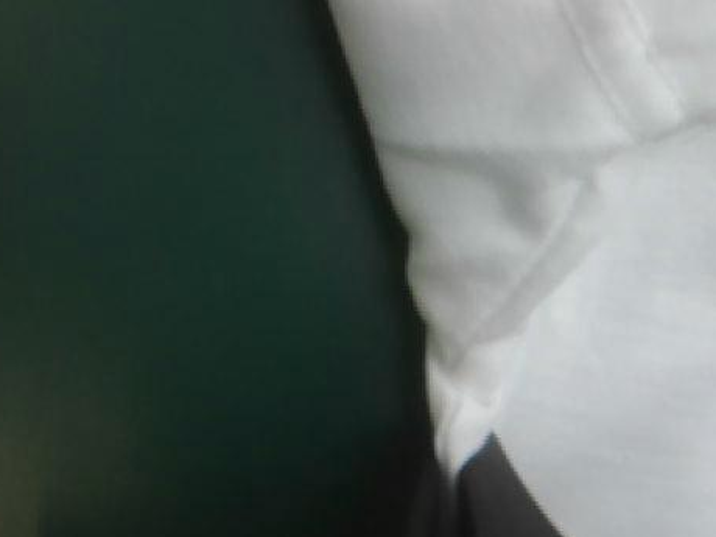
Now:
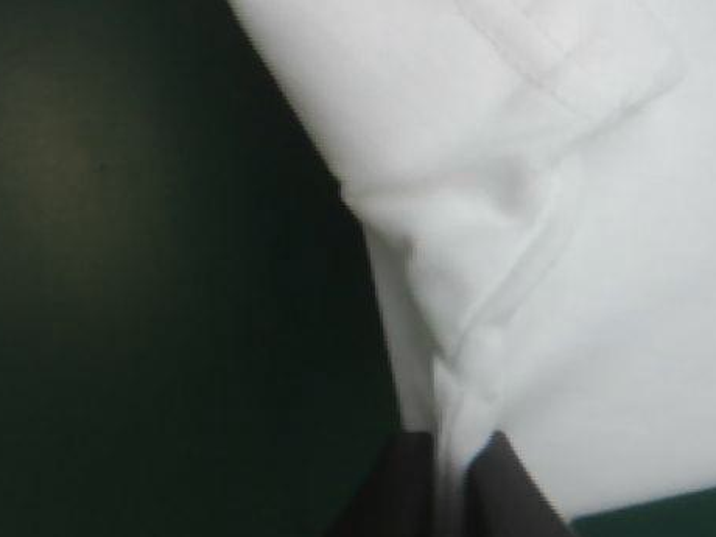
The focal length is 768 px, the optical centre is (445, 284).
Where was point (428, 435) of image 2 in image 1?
on the gripper
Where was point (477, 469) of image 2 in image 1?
on the gripper
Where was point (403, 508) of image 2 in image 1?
on the gripper
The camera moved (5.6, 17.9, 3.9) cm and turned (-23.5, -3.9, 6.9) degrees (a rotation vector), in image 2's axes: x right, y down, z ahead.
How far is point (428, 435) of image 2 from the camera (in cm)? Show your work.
Same point in image 1: it moves with the camera, so can't triangulate
Estimated depth ~ 11.3 cm
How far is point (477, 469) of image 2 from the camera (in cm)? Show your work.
Same point in image 1: it moves with the camera, so can't triangulate
Estimated depth ~ 10.2 cm
